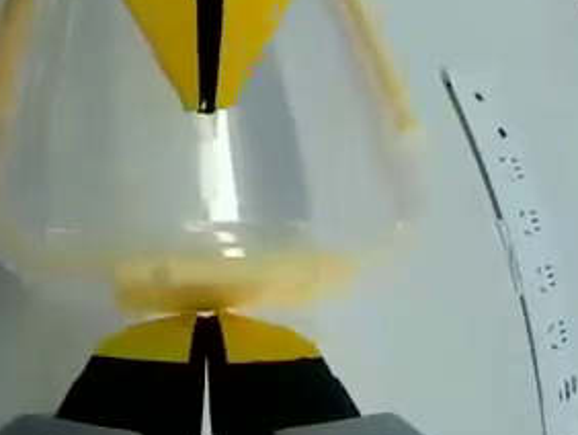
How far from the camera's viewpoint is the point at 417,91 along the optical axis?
293 millimetres

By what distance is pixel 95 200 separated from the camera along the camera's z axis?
179 millimetres

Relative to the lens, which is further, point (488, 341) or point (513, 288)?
point (513, 288)

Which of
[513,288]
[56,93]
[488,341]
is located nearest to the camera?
[56,93]

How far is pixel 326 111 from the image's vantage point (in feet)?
0.824

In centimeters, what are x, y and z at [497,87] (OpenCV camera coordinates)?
(18.9, -10.3, 34.2)

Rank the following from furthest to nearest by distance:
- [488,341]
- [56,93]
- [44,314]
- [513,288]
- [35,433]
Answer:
[513,288] > [488,341] > [56,93] > [44,314] > [35,433]

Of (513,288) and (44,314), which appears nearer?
(44,314)

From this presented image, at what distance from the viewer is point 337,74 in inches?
10.53

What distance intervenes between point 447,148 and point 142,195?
202 mm

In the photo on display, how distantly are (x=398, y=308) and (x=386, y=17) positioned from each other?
22.9cm

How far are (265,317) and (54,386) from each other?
9.5cm

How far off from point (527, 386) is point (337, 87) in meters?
0.234

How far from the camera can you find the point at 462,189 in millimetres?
272

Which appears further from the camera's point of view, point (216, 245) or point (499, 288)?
point (499, 288)

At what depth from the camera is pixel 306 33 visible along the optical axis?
0.273 meters

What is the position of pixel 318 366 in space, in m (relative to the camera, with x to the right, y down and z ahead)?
(0.007, 0.032, 0.089)

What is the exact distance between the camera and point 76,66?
0.650 ft

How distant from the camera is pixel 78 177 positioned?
17.9 centimetres

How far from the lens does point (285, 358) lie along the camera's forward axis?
0.092m

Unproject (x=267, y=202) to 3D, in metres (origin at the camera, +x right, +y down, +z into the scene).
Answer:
(-0.010, -0.008, 0.213)

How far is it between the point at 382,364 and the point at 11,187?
0.632 ft

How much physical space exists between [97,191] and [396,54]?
0.771 ft
